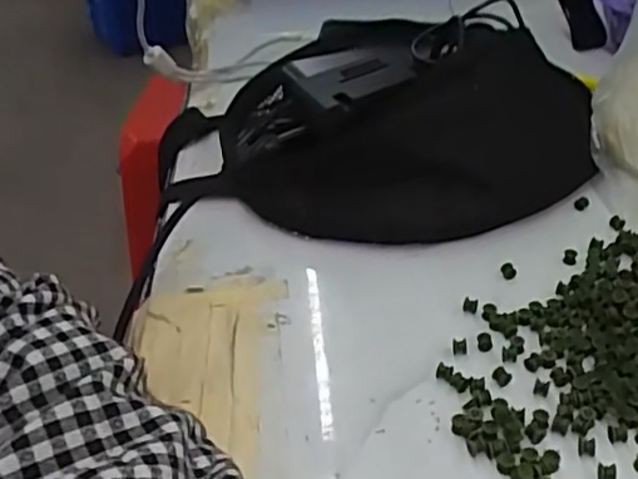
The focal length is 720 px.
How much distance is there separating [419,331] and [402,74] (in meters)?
0.164

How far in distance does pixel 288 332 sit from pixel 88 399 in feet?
0.454

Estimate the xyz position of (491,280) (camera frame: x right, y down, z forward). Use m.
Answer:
(0.095, 0.022, 0.391)

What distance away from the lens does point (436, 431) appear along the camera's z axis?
31.2cm

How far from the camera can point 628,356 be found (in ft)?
1.053

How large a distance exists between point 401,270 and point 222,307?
0.100 meters

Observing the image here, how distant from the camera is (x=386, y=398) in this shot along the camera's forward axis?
1.083ft

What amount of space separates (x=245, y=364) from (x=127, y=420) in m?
0.107

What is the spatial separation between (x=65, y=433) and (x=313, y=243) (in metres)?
0.214

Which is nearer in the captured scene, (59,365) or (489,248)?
(59,365)

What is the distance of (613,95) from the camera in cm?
42.2

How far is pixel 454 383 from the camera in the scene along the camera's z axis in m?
0.330

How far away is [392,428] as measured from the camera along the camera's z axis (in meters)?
0.317

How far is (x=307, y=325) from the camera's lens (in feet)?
1.201

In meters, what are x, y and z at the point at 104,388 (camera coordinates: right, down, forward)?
(-0.073, 0.051, 0.254)

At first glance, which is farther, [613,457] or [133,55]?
[133,55]

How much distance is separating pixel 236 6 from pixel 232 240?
0.399 meters

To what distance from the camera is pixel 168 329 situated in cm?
38.0

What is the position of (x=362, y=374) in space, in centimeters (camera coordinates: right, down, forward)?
(2.1, 6.3, 34.0)

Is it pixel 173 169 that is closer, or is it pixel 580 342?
pixel 580 342

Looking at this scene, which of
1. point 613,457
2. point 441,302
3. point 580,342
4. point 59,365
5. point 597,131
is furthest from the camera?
point 597,131

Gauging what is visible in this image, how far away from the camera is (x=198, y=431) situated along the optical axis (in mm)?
282

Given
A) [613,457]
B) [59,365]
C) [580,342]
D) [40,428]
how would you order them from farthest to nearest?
1. [580,342]
2. [613,457]
3. [59,365]
4. [40,428]
